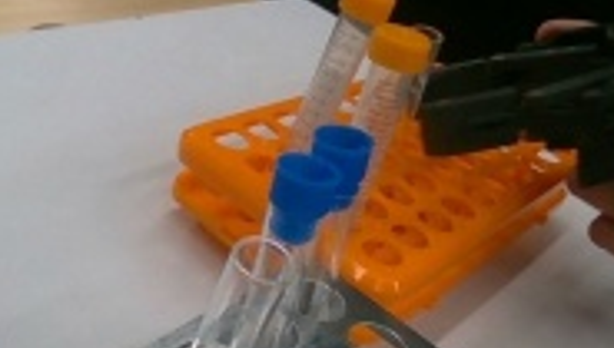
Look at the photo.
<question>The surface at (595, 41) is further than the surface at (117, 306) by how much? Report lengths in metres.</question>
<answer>roughly 0.060 metres</answer>
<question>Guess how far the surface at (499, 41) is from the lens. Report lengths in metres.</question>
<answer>roughly 1.224 metres</answer>
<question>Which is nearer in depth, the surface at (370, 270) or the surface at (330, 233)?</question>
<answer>the surface at (330, 233)</answer>
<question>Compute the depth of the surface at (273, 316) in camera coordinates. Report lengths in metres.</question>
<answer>roughly 0.201 metres</answer>
